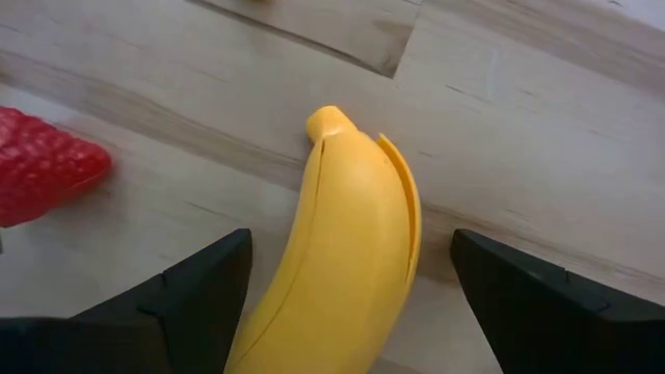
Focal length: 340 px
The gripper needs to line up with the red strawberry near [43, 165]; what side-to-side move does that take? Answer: Close to 86 mm to the left.
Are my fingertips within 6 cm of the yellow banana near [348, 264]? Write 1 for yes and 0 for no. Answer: 1
